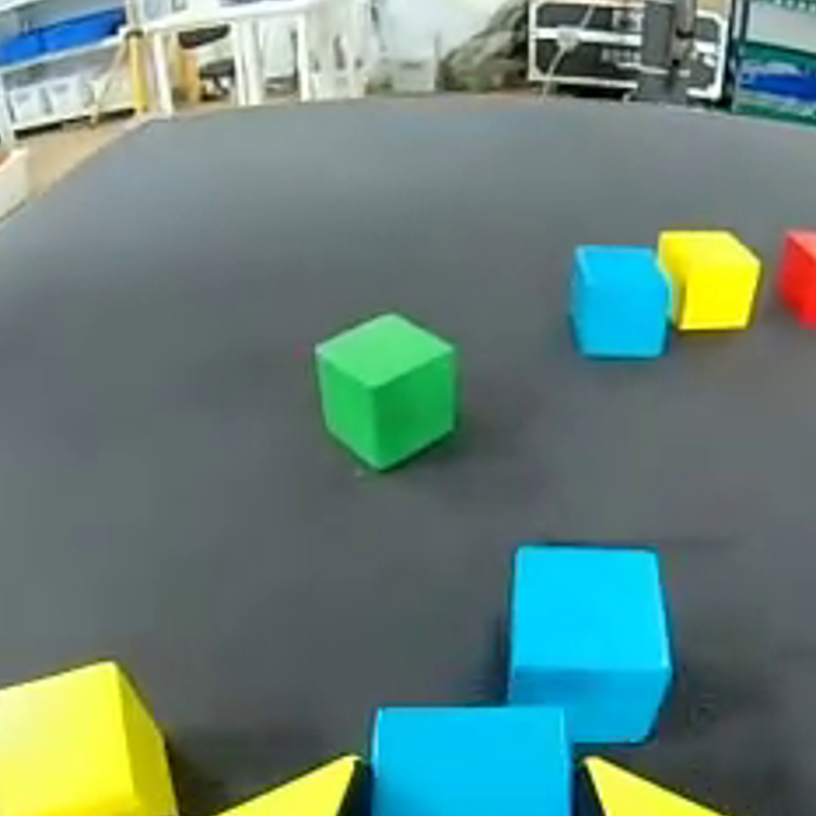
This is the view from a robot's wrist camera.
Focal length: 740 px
farther from viewpoint the blue cube located at (590, 632) vs the yellow cube located at (712, 271) = the yellow cube
breadth of the green cube located at (386, 369) = 41 millimetres
